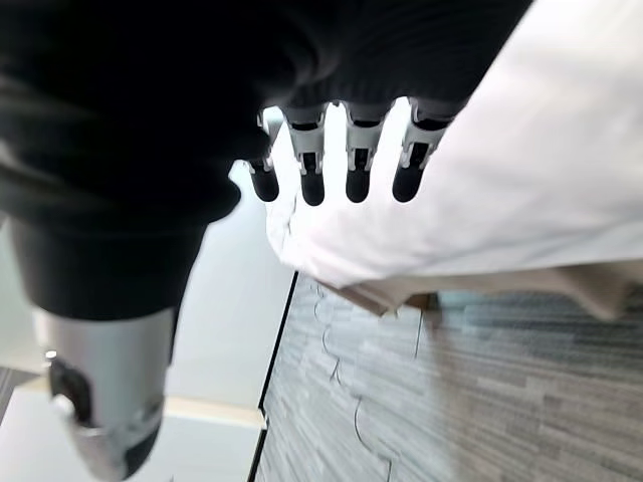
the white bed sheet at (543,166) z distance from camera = 176mm.
